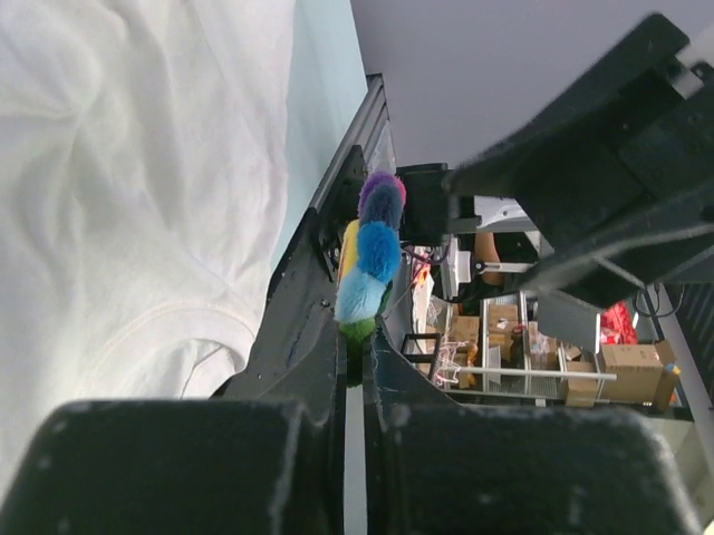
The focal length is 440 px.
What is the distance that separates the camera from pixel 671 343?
429.7 cm

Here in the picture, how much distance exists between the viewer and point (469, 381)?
4.420 m

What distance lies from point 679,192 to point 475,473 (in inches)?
8.72

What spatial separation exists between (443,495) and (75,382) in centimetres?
20.9

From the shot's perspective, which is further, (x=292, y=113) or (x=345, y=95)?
(x=345, y=95)

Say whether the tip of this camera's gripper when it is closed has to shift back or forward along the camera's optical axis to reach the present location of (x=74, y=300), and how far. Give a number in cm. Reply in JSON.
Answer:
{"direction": "forward", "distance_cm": 3.9}

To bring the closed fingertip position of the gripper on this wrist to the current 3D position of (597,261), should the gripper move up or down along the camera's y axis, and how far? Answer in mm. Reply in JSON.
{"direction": "up", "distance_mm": 22}

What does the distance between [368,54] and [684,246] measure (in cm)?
62.3

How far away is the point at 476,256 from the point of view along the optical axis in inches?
62.31

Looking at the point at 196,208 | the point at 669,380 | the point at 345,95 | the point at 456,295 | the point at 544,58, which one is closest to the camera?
the point at 196,208

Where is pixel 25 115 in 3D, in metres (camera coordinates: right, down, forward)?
(-0.131, -0.061, 0.168)

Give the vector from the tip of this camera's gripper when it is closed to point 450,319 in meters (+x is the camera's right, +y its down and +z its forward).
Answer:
(0.969, 0.508, 4.575)

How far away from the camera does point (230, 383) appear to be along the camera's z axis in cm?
30.6

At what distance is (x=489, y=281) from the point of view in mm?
1574

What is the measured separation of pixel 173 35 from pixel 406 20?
49.9 cm

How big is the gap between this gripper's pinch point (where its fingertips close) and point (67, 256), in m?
0.132

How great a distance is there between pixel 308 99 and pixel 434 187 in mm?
157

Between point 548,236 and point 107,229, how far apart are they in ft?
0.729

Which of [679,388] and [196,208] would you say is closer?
[196,208]

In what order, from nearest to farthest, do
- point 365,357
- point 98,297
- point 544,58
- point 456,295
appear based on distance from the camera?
point 365,357, point 98,297, point 544,58, point 456,295

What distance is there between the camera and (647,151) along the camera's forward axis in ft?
0.665

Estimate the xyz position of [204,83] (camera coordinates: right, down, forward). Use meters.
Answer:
(-0.100, -0.120, 0.276)

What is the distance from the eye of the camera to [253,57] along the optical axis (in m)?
0.335

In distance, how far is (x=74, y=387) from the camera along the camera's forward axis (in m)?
0.189

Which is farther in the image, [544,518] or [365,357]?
[365,357]

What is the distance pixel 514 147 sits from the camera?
0.188 meters

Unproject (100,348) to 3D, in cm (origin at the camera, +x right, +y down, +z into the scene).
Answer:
(-12.2, 3.6, 20.3)
